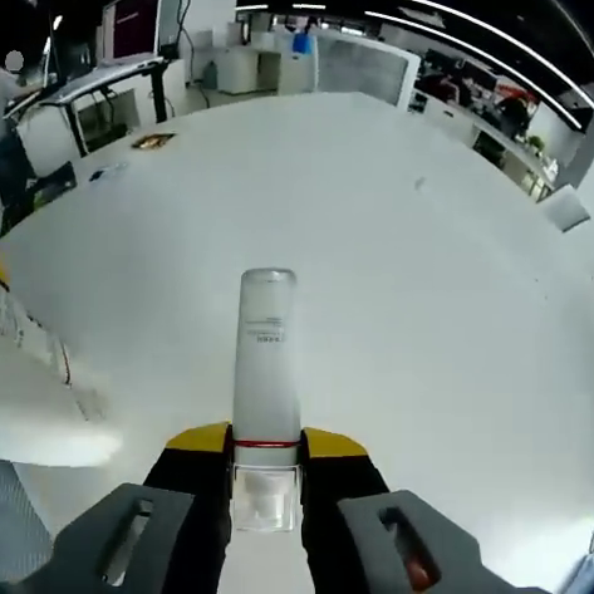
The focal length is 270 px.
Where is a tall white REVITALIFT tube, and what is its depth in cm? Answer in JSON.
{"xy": [266, 423], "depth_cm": 9.8}
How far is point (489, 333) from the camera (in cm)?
20.1
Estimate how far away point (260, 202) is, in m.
0.265
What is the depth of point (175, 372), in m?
0.167
